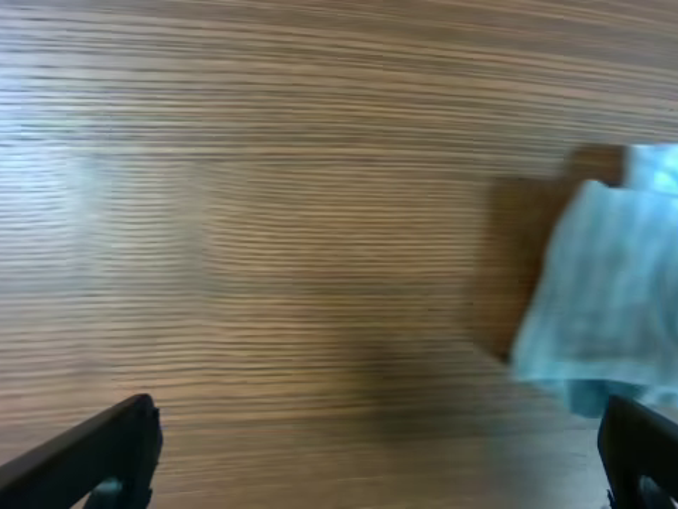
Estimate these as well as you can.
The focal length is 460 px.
- How far back from the lens is point (394, 60)? In inches, please. Digits only.
= 6.9
- What distance is point (349, 166) from the camera at? In inches, please. Digits only.
= 7.0
- In this picture, how far from the camera is point (572, 126)? In inches, please. Digits only.
= 7.3
